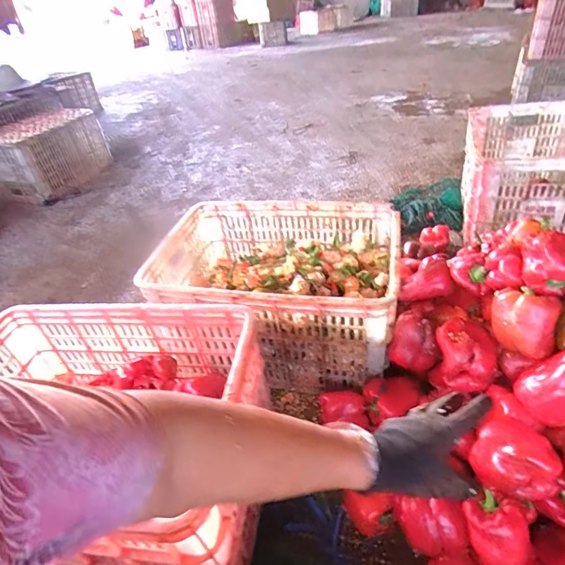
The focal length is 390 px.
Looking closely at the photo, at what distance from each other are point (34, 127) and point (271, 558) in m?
1.877

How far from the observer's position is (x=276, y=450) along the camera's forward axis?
320 mm

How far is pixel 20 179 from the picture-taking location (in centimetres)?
172.9

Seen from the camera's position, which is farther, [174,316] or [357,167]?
[357,167]

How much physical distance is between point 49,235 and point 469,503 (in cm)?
170.1

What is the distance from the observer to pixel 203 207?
100.5 cm

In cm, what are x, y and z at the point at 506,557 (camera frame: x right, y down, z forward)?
(27.8, 34.1, 48.4)

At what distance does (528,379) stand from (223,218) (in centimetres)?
75.7

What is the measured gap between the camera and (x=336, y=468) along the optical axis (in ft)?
1.136

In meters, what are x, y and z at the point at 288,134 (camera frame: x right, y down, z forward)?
(0.033, -0.842, 2.222)

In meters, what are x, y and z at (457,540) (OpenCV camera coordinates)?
(0.231, 0.341, 0.517)

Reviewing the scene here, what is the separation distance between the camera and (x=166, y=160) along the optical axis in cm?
208.9

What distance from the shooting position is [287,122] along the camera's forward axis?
2.373m

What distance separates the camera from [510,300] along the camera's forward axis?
0.600 meters

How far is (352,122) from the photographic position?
217.4 centimetres

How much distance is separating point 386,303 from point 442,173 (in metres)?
1.211

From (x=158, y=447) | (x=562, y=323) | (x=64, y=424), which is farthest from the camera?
(x=562, y=323)

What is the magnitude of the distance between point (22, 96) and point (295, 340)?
212.1 cm

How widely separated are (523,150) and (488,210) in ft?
1.577

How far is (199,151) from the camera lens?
7.017 feet

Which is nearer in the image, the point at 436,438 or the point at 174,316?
the point at 436,438

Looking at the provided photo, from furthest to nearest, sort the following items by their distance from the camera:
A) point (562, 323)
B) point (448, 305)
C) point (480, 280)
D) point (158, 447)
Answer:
point (448, 305), point (480, 280), point (562, 323), point (158, 447)

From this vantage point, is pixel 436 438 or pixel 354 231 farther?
pixel 354 231
